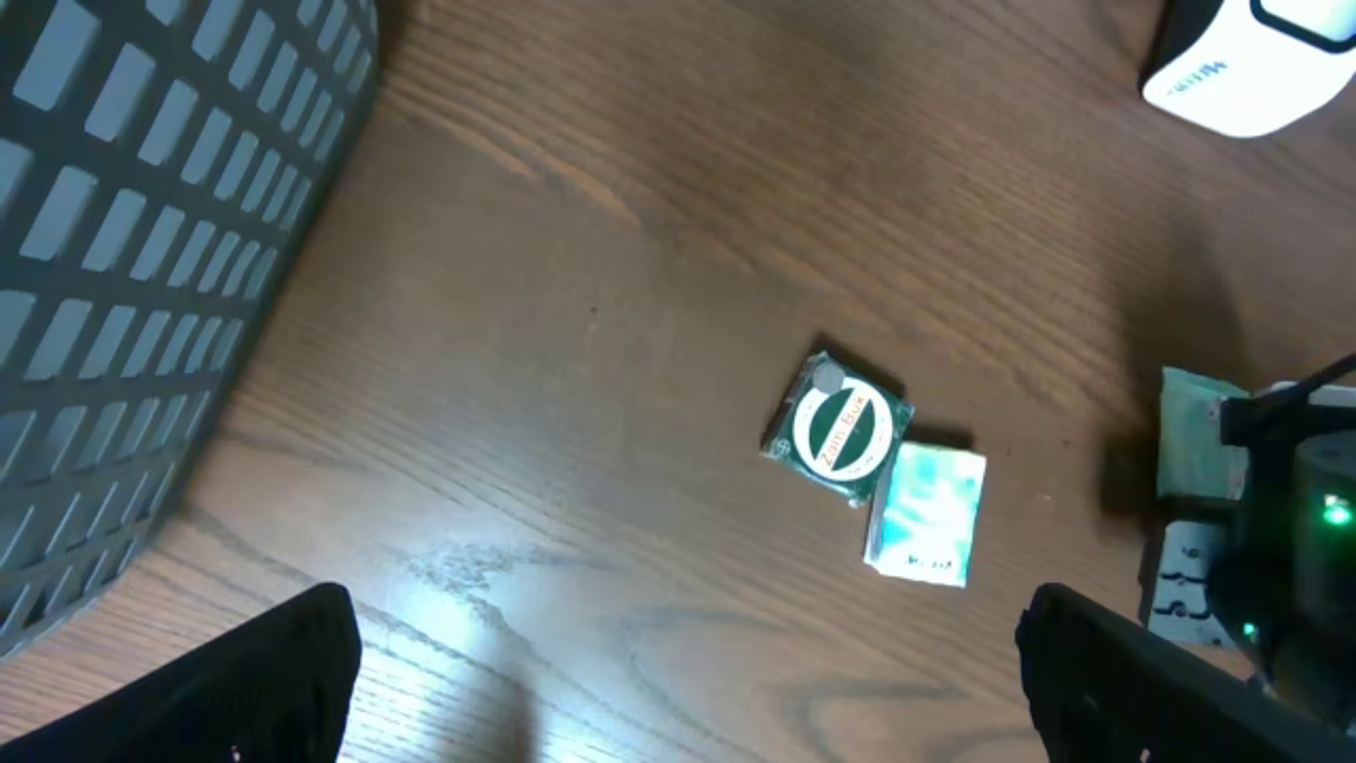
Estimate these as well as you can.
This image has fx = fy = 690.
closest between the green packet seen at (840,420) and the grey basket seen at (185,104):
grey basket
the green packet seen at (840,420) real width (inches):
2.6
